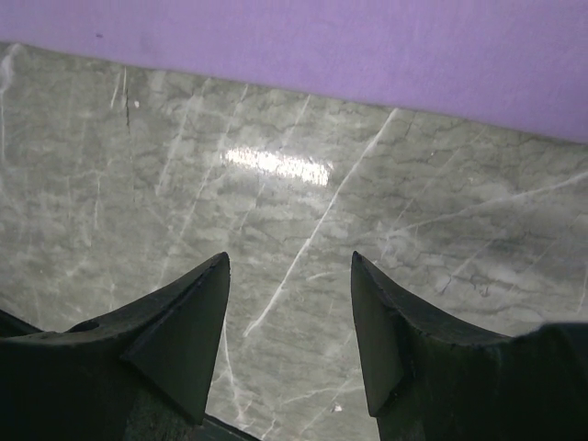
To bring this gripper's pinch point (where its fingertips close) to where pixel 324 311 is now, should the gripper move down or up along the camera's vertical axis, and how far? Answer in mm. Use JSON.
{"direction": "down", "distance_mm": 40}

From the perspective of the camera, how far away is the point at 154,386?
76 millimetres

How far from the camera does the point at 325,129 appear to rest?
0.616ft

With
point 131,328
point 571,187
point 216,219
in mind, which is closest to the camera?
point 131,328

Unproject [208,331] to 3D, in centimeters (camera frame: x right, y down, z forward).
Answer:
(-3.0, 3.6, 11.5)

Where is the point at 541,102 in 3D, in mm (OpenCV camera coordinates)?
(100, -48, 148)

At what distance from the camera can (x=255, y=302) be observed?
0.248 meters

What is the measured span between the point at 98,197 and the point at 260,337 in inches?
6.34

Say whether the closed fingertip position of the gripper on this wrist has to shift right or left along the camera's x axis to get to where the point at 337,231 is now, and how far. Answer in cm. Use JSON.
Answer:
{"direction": "right", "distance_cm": 2.6}

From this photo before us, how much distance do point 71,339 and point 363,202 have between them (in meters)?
0.153

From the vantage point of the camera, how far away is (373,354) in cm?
10.0

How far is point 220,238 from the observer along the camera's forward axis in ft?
0.787

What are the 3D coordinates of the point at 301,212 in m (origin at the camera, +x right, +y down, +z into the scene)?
(0.000, -0.003, 0.210)

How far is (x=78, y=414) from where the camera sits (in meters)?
0.056

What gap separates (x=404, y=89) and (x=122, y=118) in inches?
7.10

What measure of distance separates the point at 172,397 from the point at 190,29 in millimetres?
181

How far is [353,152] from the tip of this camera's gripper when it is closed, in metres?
0.072

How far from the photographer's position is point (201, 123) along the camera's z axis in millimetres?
215

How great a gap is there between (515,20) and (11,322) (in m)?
0.518

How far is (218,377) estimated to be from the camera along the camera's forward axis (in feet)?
0.956

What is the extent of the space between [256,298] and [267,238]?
0.155ft

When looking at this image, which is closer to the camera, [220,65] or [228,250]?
[220,65]

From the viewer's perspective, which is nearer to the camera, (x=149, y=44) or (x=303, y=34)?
(x=303, y=34)

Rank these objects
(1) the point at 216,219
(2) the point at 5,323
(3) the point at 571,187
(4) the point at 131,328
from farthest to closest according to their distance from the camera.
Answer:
(2) the point at 5,323 → (1) the point at 216,219 → (3) the point at 571,187 → (4) the point at 131,328

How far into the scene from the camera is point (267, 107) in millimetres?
196

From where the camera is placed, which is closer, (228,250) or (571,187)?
(571,187)

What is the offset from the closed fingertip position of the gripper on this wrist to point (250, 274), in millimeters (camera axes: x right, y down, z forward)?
(-29, 19, 92)
